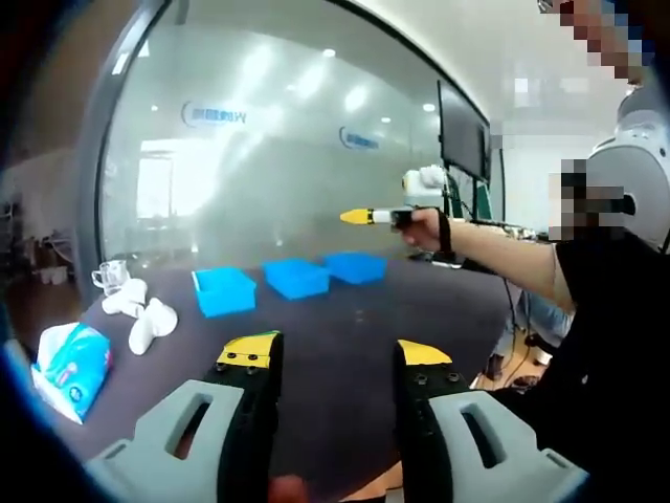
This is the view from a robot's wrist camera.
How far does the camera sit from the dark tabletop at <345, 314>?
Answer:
Maybe 41.1 centimetres.
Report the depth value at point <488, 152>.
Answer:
Its depth is about 108.2 centimetres.
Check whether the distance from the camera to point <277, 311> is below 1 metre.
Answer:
Yes.
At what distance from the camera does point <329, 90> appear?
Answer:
About 80.9 centimetres from the camera.
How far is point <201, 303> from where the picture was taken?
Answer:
The camera is 33.6 centimetres from point <201, 303>.
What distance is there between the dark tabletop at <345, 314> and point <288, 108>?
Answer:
Somewhere around 75.3 centimetres.
